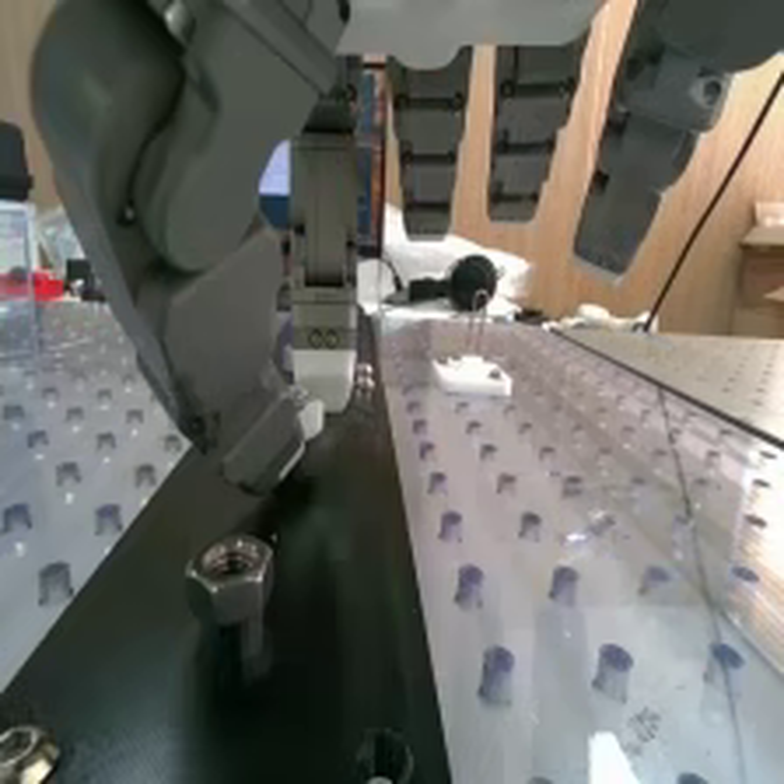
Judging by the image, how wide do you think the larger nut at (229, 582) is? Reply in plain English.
The span of the larger nut at (229, 582) from edge to edge is 0.5 in.
